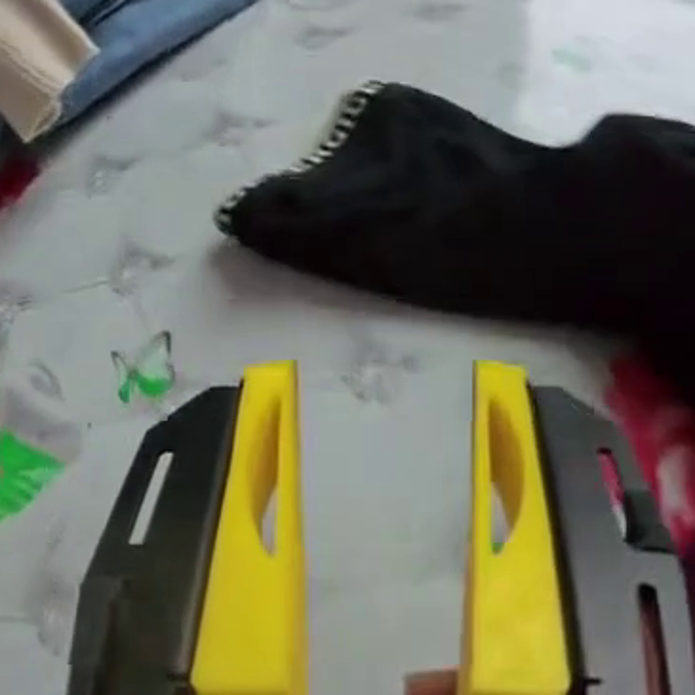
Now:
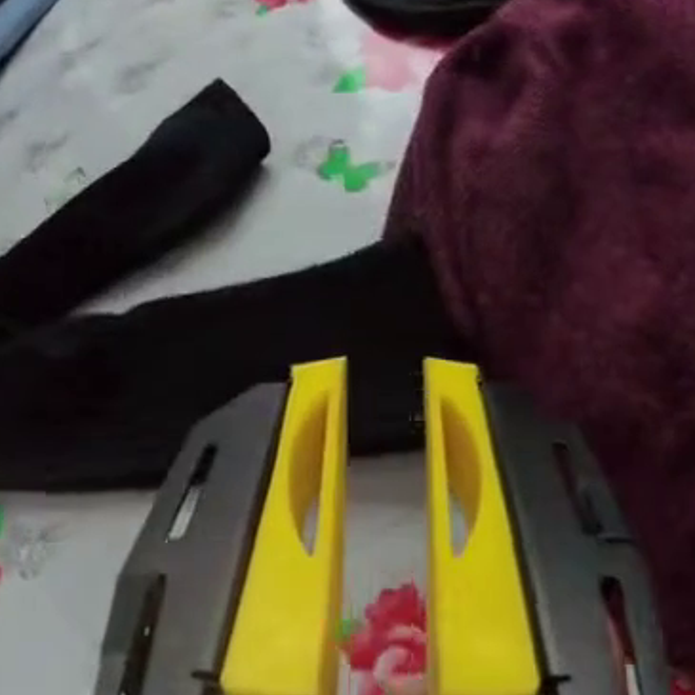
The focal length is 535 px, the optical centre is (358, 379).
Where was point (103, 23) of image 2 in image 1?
[282, 90]
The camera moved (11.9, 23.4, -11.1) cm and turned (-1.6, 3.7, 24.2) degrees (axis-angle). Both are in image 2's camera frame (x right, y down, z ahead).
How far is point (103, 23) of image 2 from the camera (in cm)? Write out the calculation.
Match in image 1: (282, 90)
Lens distortion: too large to triangulate
Depth by eye ≈ 56.3 cm
